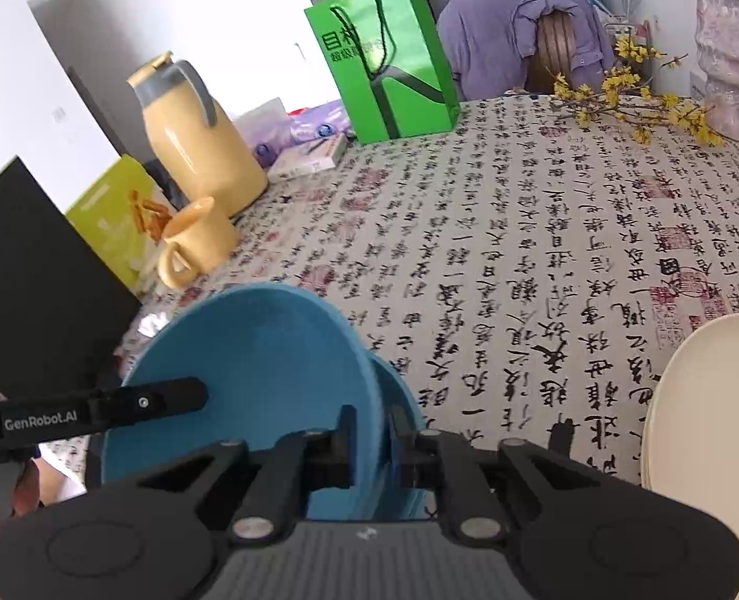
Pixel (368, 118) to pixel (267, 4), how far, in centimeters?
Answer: 258.0 cm
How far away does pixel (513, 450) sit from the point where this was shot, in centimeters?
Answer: 8.0 cm
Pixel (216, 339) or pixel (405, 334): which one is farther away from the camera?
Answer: Pixel (405, 334)
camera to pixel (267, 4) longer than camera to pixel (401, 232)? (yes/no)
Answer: Yes
